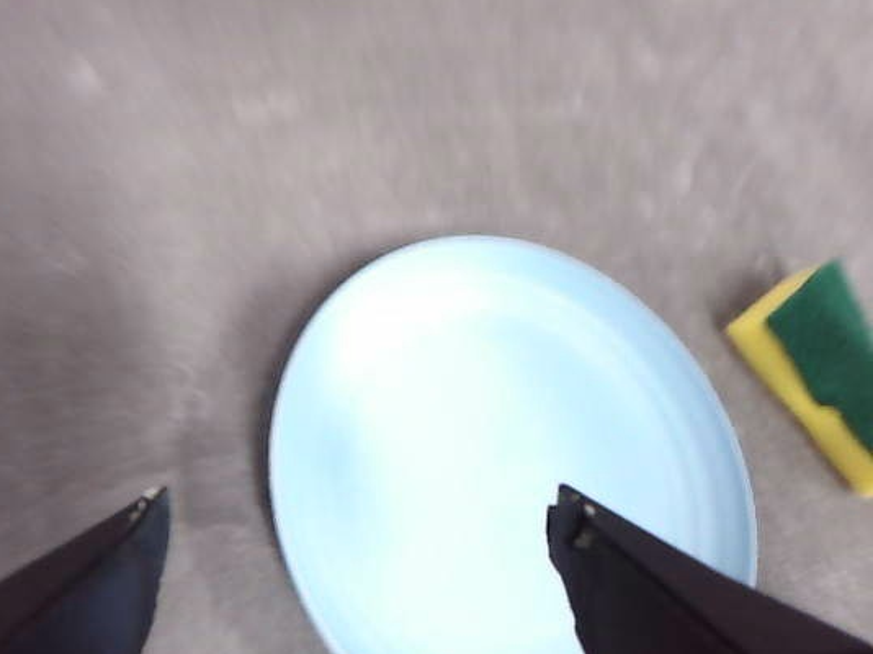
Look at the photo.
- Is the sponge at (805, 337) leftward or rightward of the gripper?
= right
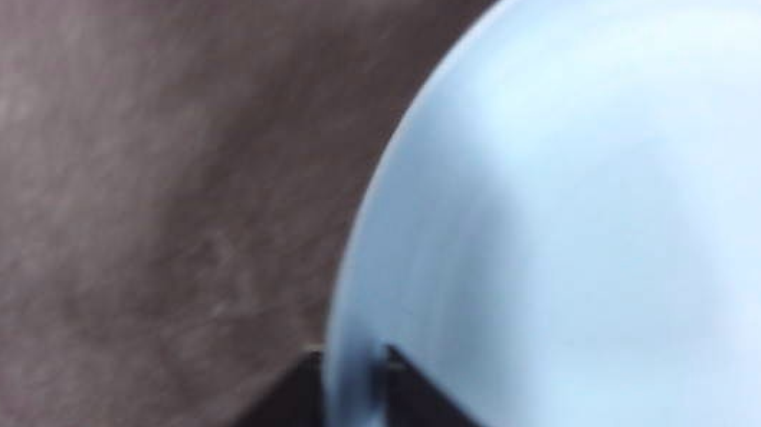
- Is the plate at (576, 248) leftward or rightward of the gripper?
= right
